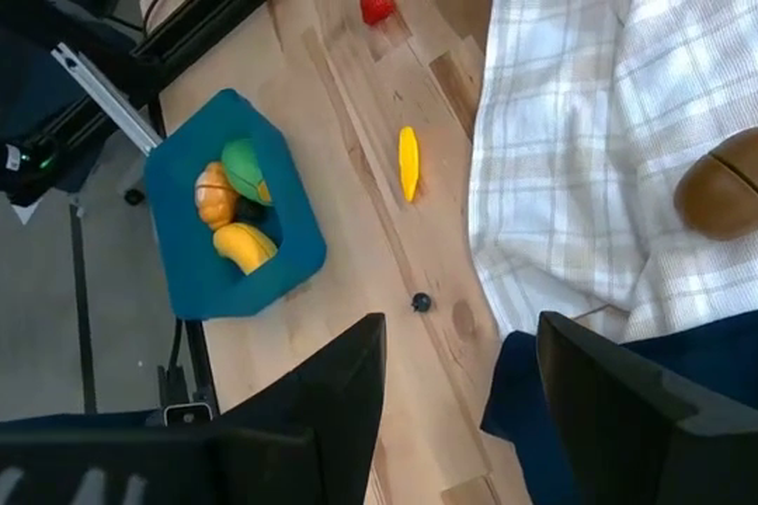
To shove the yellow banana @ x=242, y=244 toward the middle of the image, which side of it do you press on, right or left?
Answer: Left.
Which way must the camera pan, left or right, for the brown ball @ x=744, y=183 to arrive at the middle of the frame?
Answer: Right.
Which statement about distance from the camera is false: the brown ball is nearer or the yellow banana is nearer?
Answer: The yellow banana is nearer.
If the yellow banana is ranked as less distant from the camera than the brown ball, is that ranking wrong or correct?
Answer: Wrong.
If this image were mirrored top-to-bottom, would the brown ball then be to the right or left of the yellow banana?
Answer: Right.
